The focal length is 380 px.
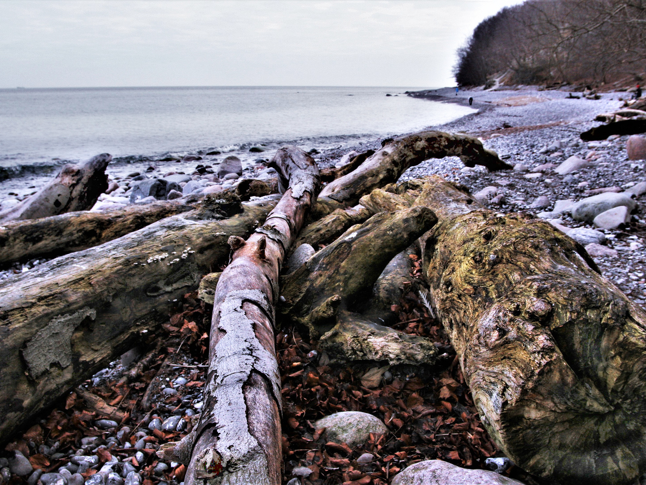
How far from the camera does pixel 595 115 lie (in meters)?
19.6

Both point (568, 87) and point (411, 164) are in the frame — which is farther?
point (568, 87)

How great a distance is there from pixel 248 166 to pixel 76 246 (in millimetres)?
10329

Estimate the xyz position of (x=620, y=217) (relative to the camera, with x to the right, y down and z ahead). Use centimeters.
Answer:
(405, -34, 509)

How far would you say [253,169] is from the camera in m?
14.0

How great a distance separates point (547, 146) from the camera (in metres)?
10.8

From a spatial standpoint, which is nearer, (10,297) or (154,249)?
(10,297)

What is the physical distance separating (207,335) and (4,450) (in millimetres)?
1351

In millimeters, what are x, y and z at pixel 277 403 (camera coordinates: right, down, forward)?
(-247, 885, 2115)

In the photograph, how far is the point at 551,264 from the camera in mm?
2429

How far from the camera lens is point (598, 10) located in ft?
38.7

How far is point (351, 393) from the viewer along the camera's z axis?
2574 millimetres

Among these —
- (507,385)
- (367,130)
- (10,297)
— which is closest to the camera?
(507,385)

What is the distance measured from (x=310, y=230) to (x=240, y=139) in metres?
19.3

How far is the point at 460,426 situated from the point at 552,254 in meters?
1.28

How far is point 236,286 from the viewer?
294 centimetres

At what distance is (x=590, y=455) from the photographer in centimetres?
179

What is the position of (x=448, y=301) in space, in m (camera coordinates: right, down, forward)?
(0.92, 0.43, 2.76)

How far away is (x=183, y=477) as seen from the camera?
202 cm

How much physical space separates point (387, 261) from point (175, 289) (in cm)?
195

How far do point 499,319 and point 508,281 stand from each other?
1.50 feet

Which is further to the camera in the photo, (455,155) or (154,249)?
(455,155)

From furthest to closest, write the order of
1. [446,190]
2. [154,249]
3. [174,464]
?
[446,190] → [154,249] → [174,464]
